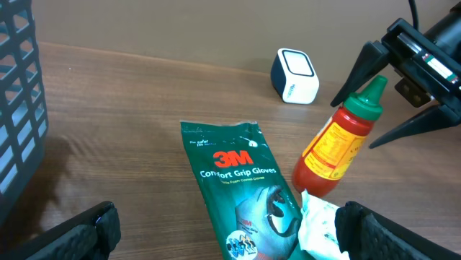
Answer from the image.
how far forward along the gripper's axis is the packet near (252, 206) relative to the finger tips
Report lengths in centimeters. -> Approx. 14.0 cm.
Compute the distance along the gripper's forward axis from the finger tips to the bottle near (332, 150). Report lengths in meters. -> Roughly 0.178 m ahead of the tips.
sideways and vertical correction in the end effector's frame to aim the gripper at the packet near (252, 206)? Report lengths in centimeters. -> In the end effector's frame, pointing the fingers straight at the packet near (252, 206) calls for a shift of 2.6 cm to the right and 13.1 cm down.
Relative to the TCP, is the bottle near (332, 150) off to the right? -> Yes
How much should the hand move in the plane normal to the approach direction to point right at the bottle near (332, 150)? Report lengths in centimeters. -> It's 12.6 cm to the right and 7.7 cm down.
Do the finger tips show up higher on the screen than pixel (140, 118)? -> No.
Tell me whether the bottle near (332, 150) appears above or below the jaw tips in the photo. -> The bottle near (332, 150) appears above the jaw tips in the photo.
